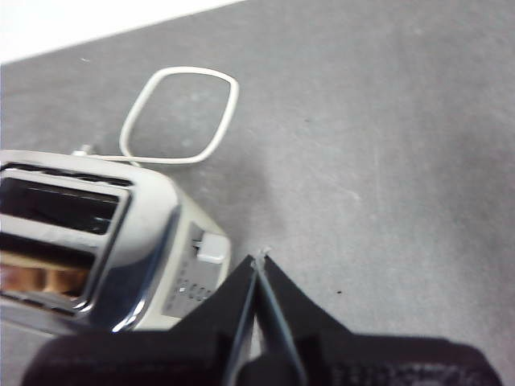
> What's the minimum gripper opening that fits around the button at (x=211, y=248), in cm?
about 2.8 cm
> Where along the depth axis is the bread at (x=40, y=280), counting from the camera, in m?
about 0.278 m
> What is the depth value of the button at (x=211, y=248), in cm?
about 33.6 cm
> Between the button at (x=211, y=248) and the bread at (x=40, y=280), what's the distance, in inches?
about 5.3 in
